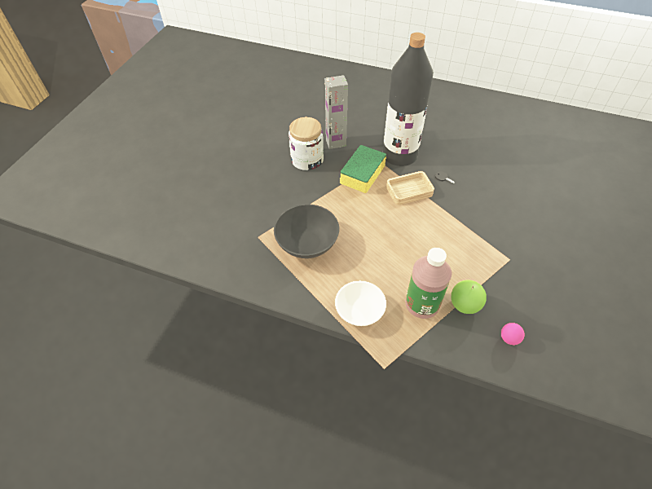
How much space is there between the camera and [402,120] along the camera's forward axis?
3.442 ft

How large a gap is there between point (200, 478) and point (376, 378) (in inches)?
24.66

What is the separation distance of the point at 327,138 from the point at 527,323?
642mm

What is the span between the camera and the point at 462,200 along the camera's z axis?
108.8cm

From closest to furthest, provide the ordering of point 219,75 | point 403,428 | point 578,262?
1. point 578,262
2. point 219,75
3. point 403,428

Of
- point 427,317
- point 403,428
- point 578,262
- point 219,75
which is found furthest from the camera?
point 403,428

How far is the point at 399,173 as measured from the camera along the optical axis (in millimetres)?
1143

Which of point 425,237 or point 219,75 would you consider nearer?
point 425,237

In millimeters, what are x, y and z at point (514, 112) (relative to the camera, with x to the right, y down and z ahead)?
(513, -360, 1278)

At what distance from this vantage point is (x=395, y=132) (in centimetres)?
108.3

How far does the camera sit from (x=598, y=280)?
95.2 cm

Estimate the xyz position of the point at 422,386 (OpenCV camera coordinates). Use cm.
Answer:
(32.2, 47.4, 156.6)

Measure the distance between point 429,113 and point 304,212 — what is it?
502 millimetres

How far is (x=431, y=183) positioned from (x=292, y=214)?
333 millimetres

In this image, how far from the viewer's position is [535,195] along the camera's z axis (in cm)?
109.4

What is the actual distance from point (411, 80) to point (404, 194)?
25.5cm

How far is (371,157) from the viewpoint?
3.663 feet

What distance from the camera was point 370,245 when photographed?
101.1 centimetres

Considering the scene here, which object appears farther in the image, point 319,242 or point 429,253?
point 319,242

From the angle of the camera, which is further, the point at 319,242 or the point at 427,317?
the point at 319,242

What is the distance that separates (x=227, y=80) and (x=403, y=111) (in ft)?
1.996

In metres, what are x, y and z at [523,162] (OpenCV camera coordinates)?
(0.488, -0.202, 1.160)

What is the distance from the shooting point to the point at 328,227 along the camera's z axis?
1017 mm
